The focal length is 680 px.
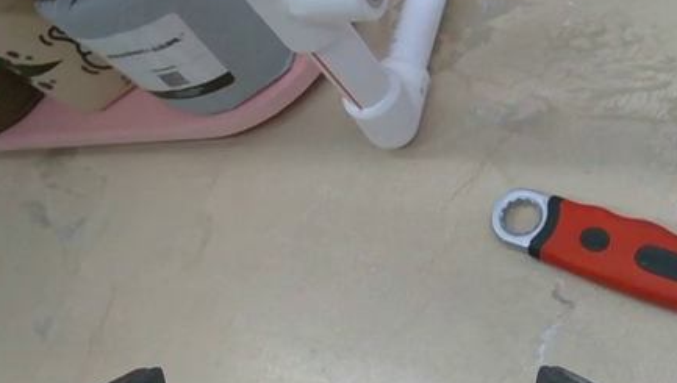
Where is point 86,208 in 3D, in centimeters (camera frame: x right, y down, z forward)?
(-18.2, 1.3, 49.5)

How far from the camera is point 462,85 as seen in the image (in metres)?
0.406

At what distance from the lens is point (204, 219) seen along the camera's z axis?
1.464 feet

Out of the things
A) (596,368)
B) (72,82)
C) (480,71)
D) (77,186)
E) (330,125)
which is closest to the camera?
(596,368)

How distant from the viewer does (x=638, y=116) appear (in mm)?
353

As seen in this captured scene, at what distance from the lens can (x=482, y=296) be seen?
0.350 metres

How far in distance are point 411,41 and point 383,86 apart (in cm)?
5.7

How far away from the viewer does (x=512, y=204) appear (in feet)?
1.180

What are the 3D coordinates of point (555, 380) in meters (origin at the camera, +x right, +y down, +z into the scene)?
(0.042, 0.037, 0.130)

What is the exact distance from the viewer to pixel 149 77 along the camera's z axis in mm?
407

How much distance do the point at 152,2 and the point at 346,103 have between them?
0.113 metres

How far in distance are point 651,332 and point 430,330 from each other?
0.107 metres

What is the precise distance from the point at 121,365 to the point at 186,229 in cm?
9.5

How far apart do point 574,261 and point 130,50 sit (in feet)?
0.863

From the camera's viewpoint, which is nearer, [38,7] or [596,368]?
[596,368]

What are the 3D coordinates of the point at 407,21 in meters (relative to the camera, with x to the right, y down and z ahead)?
(0.041, -0.100, 0.402)

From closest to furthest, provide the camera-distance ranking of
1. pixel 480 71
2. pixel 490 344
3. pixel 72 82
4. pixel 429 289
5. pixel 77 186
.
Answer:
1. pixel 490 344
2. pixel 429 289
3. pixel 480 71
4. pixel 72 82
5. pixel 77 186

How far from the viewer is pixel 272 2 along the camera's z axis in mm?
276

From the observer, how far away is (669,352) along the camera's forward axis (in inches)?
11.91

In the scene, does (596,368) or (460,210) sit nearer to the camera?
(596,368)

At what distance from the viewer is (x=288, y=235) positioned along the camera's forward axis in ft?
1.359

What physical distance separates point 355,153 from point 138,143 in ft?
0.582

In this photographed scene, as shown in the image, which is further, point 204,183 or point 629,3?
point 204,183
